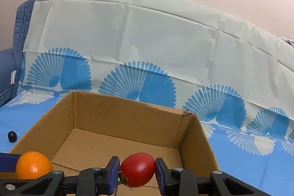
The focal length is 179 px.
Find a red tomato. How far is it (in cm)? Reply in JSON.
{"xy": [137, 169], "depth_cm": 13.4}
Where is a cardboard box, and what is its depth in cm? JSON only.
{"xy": [129, 112], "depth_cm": 39.1}
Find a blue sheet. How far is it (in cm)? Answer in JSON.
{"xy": [258, 173], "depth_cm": 41.3}
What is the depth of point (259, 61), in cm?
55.6
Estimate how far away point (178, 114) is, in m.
0.380
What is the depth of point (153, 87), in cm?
60.3
